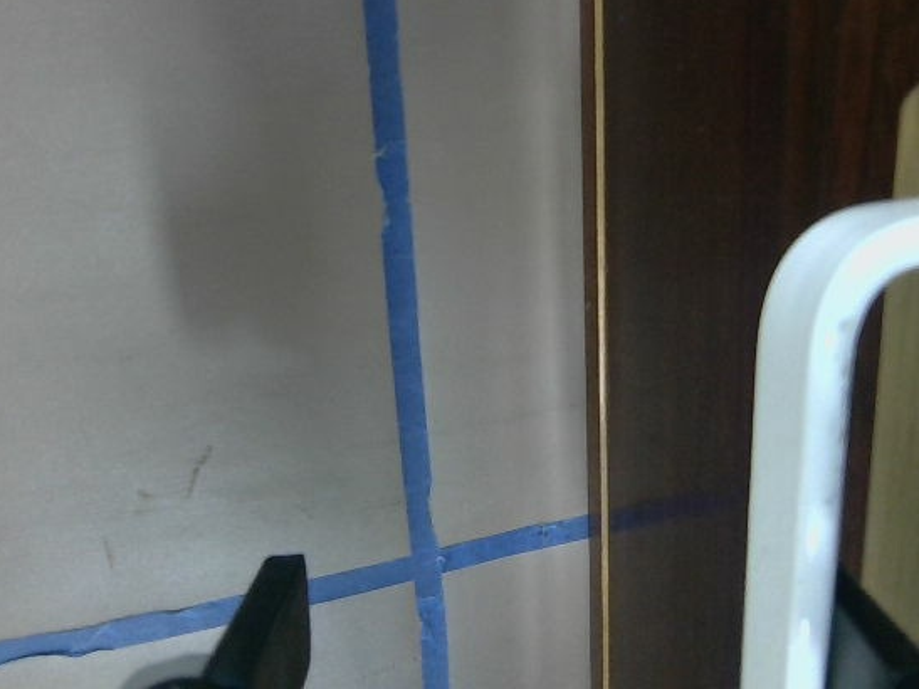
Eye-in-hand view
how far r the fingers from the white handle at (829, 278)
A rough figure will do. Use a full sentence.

The gap from the gripper tips to the white handle at (829, 278) is around 8 centimetres.

